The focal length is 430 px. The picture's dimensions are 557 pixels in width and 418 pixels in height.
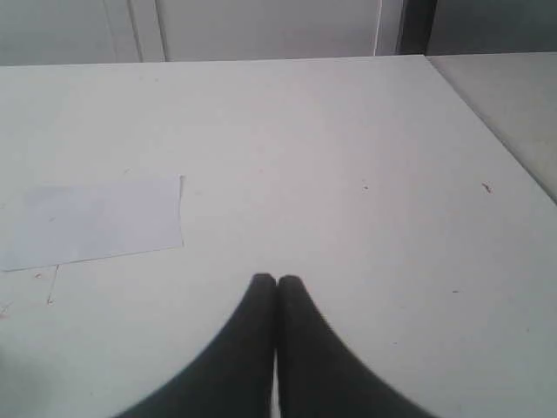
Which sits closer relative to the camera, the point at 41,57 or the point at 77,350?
the point at 77,350

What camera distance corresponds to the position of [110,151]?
461 millimetres

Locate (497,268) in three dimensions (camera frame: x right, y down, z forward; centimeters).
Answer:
(16.4, 5.8, 32.2)

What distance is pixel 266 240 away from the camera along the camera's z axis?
0.35 meters

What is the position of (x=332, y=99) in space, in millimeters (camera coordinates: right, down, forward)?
(70, -115, 542)

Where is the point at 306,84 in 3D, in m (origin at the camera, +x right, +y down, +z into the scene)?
(0.040, -0.142, 0.577)

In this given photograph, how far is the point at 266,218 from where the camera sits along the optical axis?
1.222ft

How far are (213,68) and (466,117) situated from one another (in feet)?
1.15

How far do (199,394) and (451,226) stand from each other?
1.091 feet

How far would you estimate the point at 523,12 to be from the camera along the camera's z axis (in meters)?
0.87

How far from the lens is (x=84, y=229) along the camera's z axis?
1.207 feet

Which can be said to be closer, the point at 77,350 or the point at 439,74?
the point at 77,350

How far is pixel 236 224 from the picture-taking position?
0.37 m

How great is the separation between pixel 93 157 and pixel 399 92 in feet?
1.23

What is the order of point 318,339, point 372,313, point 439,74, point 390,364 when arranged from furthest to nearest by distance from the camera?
point 439,74 > point 372,313 > point 390,364 > point 318,339

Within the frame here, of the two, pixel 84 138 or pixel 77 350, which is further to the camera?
pixel 84 138

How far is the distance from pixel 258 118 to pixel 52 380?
33.6 centimetres

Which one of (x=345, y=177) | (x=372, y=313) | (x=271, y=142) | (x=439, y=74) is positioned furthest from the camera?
(x=439, y=74)

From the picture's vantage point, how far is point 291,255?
0.34 metres

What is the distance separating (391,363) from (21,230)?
1.031 ft

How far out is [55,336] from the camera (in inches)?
11.32

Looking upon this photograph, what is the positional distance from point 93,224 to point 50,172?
0.10 meters

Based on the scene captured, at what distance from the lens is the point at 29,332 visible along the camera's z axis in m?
0.29
